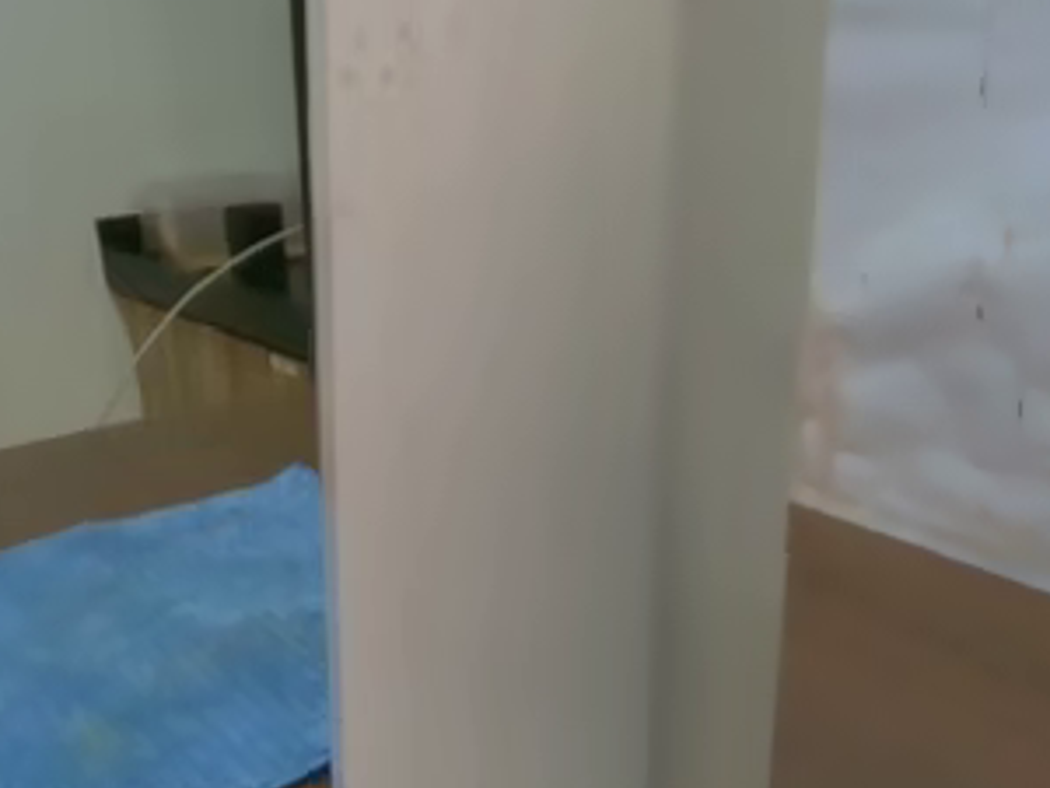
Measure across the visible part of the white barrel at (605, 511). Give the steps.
Real size ≈ 2.5 cm
Edge pixels: (327, 511), (785, 511)
Size in the image = 785 − 327 = 458 px
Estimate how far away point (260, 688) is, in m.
0.465
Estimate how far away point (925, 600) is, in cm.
51.2
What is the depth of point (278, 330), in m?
1.160
